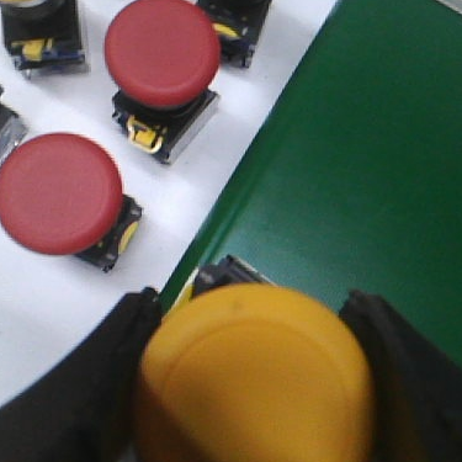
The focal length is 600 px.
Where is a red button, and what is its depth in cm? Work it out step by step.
Pixel: (58, 186)
Endpoints: (59, 133), (59, 254)
Span in pixels = 254 - 133 = 121 px
Actual span ≈ 3.7 cm
Depth = focal length * actual span / span in pixels = 600 * 3.7 / 121 = 18.3 cm
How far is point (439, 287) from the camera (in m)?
0.197
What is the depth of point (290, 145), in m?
0.202
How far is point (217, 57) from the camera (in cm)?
20.0
